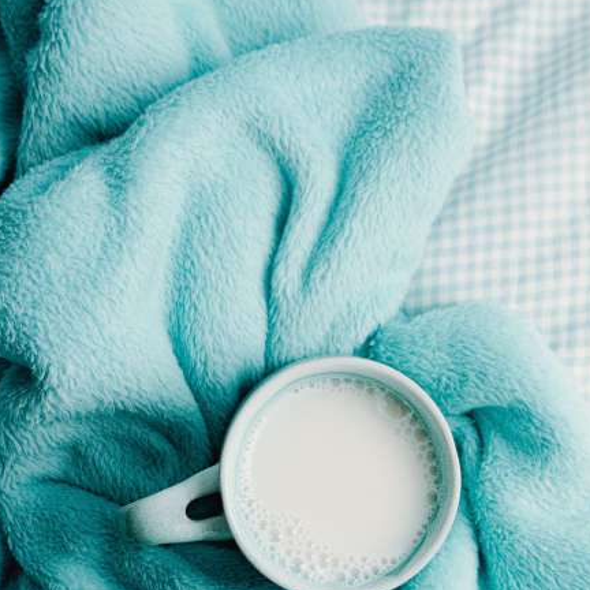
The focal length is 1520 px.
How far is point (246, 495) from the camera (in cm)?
55.8
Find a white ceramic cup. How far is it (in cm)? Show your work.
Pixel: (223, 480)
Edge pixels: (124, 523), (452, 447)
Span in the image = √((452 - 124)² + (523 - 447)²) = 337 px
Physical span ≈ 12.1 cm
Distance = focal length × physical span / span in the image = 1520 × 12.1 / 337 = 54.6 cm
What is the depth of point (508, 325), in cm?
60.9
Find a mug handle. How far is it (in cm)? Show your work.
Pixel: (174, 512)
Edge pixels: (123, 527), (219, 490)
Span in the image = √((219 - 123)² + (527 - 490)²) = 103 px
Physical span ≈ 3.6 cm
Distance = focal length × physical span / span in the image = 1520 × 3.6 / 103 = 53.1 cm
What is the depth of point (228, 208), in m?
0.598
